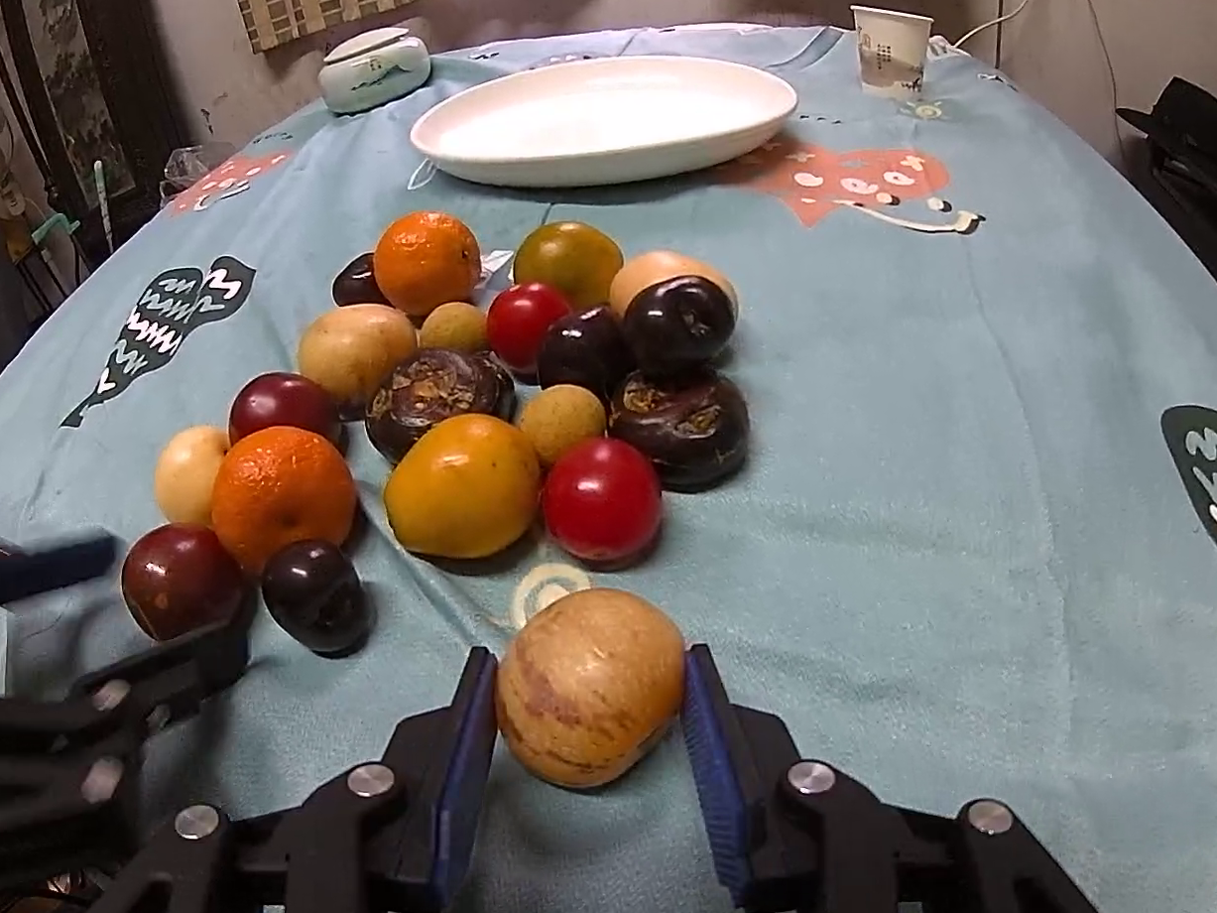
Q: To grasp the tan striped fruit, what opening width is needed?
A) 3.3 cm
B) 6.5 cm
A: A)
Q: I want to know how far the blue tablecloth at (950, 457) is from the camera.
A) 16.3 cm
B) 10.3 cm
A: A)
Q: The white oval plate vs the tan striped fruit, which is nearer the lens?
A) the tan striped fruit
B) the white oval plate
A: A)
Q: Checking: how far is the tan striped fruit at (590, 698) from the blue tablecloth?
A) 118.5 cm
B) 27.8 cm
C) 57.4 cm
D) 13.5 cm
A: D)
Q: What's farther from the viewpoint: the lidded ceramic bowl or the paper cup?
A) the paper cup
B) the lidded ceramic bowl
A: B)
